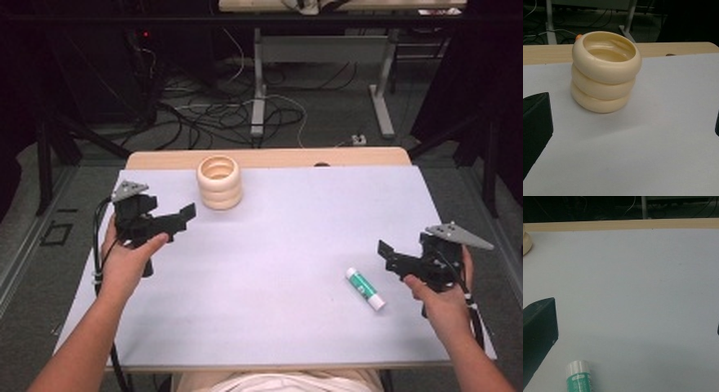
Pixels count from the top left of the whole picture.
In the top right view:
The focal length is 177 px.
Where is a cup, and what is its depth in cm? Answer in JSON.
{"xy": [605, 71], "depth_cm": 23.0}
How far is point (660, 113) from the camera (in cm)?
32.3
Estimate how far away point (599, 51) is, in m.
0.295
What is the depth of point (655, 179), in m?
0.239
